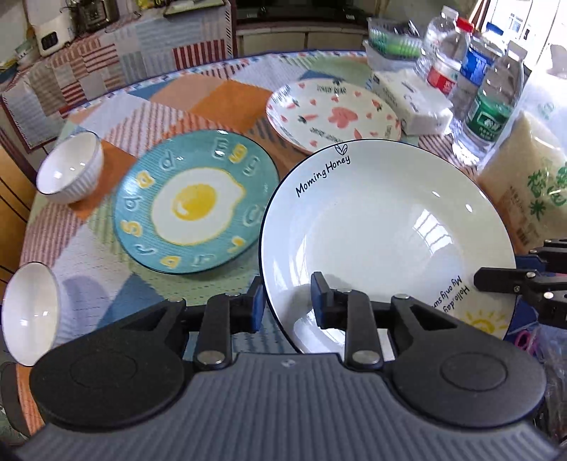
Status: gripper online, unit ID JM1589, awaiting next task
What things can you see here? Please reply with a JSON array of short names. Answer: ["plates", "bowls", "plastic bottles", "patchwork tablecloth", "robot gripper", "plastic bag"]
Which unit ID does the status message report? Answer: Unit ID JM1589
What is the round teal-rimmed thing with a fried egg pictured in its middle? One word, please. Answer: Plate
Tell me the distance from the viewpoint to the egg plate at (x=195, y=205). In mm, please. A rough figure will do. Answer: 293 millimeters
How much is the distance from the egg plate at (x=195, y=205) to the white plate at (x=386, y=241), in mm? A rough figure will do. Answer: 211 millimeters
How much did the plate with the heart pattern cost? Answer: The photo doesn't show what that plate cost, so I can't tell.
